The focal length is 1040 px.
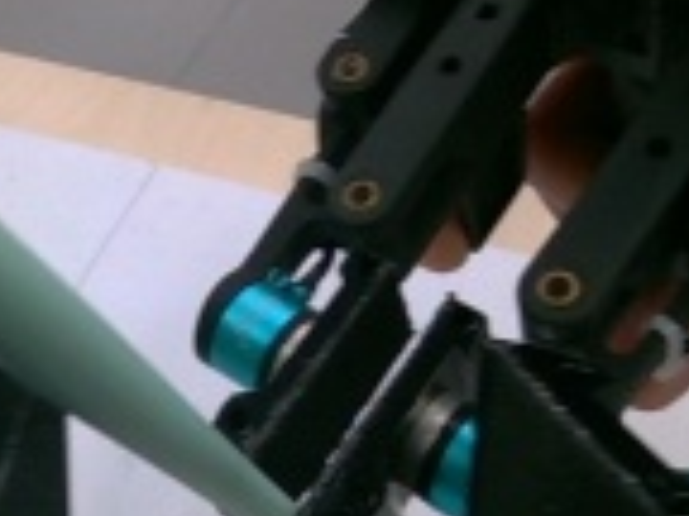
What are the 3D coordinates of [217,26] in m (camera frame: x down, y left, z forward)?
(-0.422, 0.238, 1.945)

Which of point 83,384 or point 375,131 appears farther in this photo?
point 375,131

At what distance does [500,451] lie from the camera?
0.324ft

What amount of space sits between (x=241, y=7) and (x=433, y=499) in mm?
1953

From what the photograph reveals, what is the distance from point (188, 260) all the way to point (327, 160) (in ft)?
1.295

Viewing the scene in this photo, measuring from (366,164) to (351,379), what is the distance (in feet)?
0.106

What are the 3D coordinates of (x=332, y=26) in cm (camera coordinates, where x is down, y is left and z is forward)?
(-42.5, 3.1, 200.1)

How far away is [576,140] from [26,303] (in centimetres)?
14.4

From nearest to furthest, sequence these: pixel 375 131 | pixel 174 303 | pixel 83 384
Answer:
pixel 83 384 < pixel 375 131 < pixel 174 303

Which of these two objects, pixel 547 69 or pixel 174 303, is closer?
pixel 547 69

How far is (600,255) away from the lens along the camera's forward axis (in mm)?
139

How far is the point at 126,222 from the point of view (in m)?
0.568

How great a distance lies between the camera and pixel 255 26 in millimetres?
1972

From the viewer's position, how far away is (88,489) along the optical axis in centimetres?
43.4

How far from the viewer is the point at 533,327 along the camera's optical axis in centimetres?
14.0

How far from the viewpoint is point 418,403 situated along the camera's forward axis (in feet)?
0.449

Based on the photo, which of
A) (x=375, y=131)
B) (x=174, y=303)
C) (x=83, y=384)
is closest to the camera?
(x=83, y=384)

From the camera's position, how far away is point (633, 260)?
5.47 inches

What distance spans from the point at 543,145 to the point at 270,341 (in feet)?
0.237

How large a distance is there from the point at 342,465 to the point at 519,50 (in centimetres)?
7.1

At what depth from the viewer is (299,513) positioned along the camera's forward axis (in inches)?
5.18

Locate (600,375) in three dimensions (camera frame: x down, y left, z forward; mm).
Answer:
(15, -31, 133)
